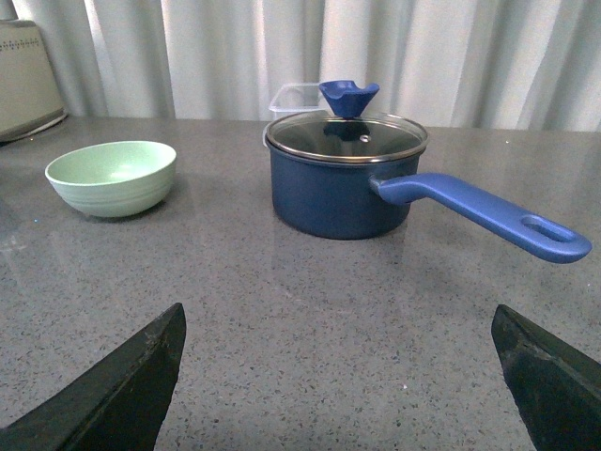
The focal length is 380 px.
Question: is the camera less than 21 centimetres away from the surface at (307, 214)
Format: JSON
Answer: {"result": false}

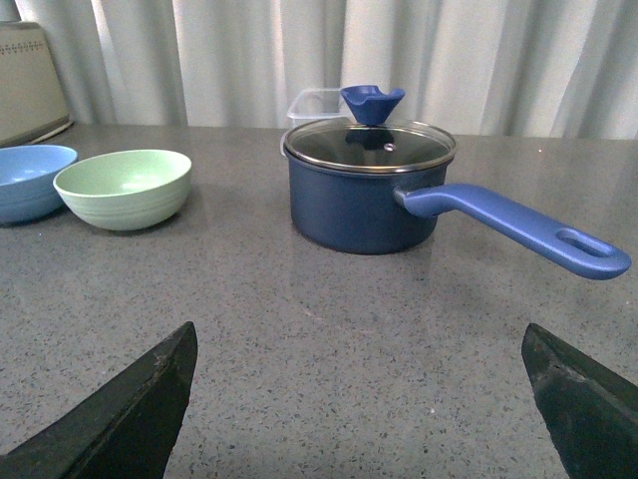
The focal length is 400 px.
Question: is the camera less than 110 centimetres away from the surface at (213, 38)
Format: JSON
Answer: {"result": true}

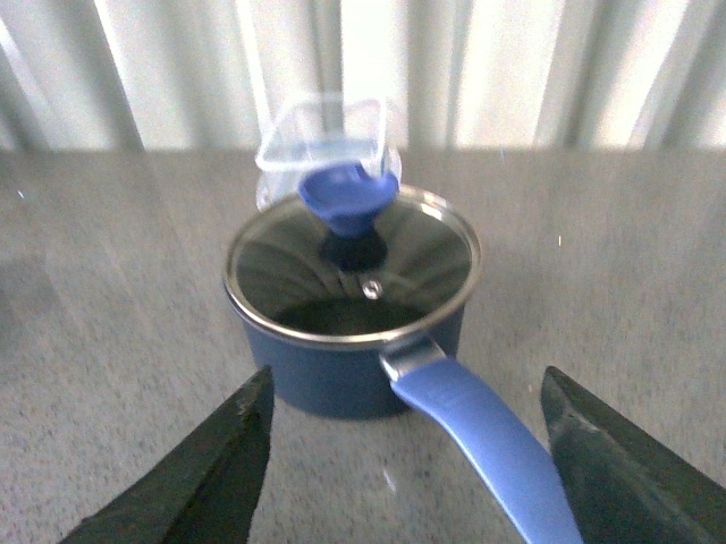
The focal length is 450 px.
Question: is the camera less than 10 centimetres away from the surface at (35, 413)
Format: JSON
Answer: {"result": false}

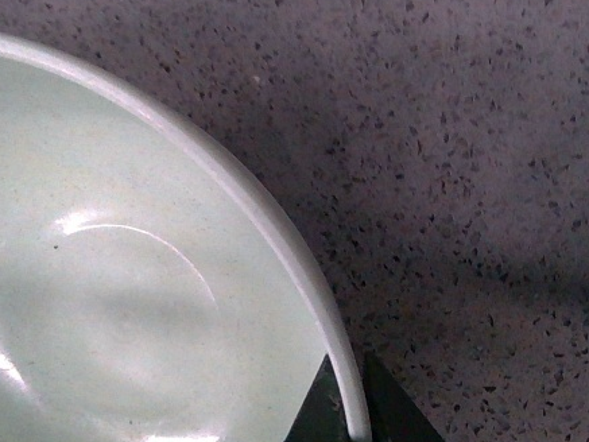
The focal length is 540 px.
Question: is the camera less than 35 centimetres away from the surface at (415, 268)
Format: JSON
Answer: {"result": true}

